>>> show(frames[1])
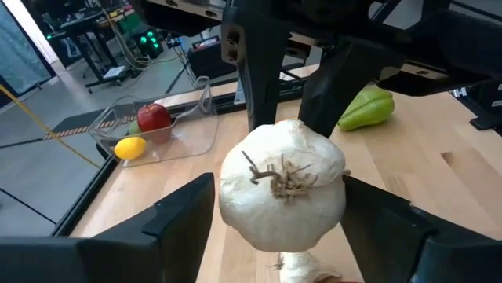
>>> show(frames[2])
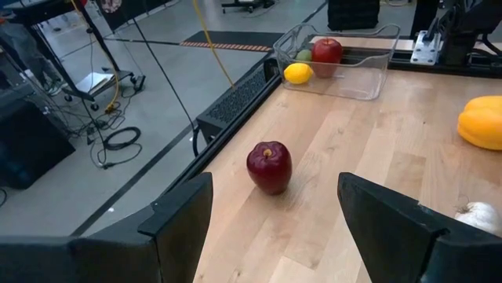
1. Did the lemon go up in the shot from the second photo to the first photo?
no
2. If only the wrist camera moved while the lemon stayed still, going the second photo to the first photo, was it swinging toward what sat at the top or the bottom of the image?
the top
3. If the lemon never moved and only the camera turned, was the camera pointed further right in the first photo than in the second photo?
yes
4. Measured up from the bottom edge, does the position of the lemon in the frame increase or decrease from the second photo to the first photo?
decrease
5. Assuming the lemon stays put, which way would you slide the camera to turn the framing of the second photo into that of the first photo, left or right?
right
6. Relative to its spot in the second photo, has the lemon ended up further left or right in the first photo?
left
